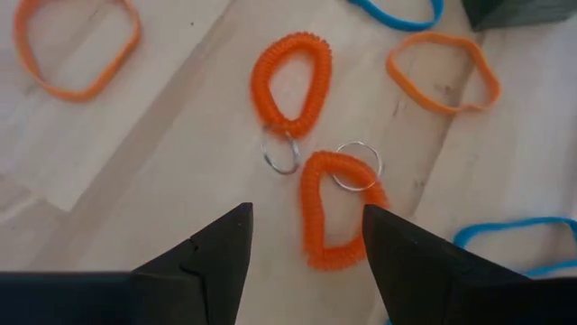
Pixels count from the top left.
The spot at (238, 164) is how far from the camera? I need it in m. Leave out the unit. 0.139
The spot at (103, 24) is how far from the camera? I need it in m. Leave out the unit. 0.145
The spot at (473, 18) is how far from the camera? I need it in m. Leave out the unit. 0.174
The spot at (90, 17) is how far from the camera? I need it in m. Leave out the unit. 0.145
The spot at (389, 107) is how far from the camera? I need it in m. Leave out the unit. 0.157
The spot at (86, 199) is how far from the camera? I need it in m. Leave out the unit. 0.127
